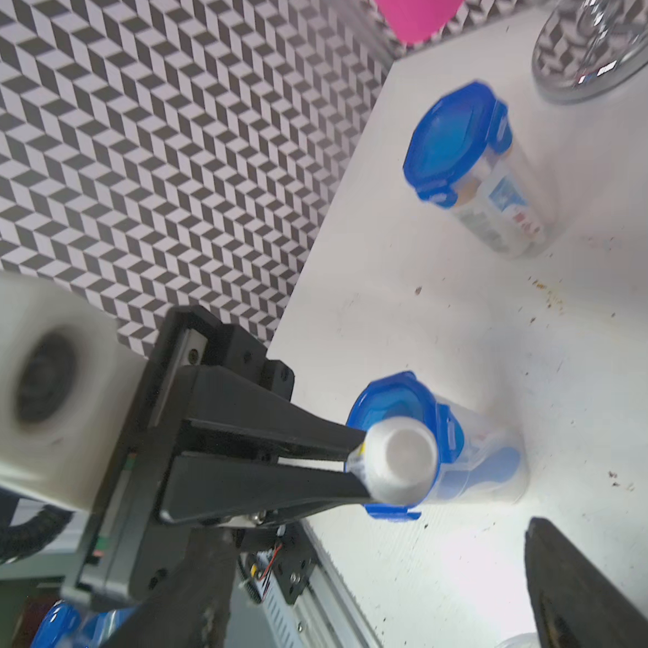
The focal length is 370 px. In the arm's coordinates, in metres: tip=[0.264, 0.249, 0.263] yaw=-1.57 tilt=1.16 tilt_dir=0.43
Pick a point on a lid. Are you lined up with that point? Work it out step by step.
Lid: pixel (463, 125)
Where the gripper would land if lowered straight down: (613, 556)
Offset right in the image ~ 0.012 m (as if seen from straight overhead; perspective puts the point's pixel left of the landing spot)
Offset up in the image ~ 0.266 m
Image right, in the arm's axes = (cos(yaw), sin(yaw)) = (cos(-1.57), sin(-1.57)) = (0.001, -1.000)
Image up, in the arm's axes = (-sin(yaw), cos(yaw)) = (1.000, 0.001)
Move = offset right * image right + offset up * image up = 0.012 * (0.001, -1.000) + 0.266 * (1.000, 0.001) = (0.266, -0.012) m
Goal = tip + move = (0.264, 0.249) + (0.266, -0.012) = (0.530, 0.237) m
Distance to move = sqrt(0.266**2 + (-0.012)**2) = 0.266 m
Lined up (within 0.02 m)? 0.266 >= 0.02, so no
